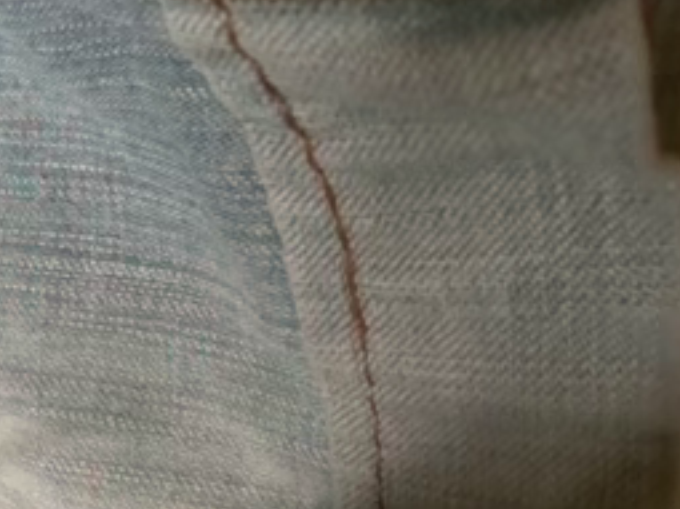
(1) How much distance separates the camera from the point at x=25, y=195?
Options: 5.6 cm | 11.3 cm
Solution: 11.3 cm
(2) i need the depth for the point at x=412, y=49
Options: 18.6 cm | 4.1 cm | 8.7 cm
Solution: 8.7 cm
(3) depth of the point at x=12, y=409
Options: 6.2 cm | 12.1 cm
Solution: 12.1 cm
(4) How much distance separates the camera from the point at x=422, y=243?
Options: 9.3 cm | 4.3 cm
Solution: 9.3 cm
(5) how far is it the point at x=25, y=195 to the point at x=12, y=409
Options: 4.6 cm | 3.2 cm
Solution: 3.2 cm
